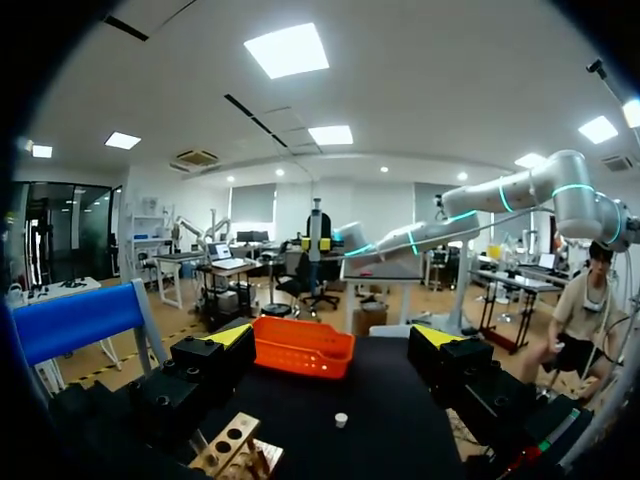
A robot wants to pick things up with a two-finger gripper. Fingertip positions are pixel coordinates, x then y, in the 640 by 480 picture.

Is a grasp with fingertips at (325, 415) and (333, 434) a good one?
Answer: No

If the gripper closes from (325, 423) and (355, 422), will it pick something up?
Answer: Yes

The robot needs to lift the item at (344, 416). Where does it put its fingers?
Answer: [[329, 422], [351, 423]]

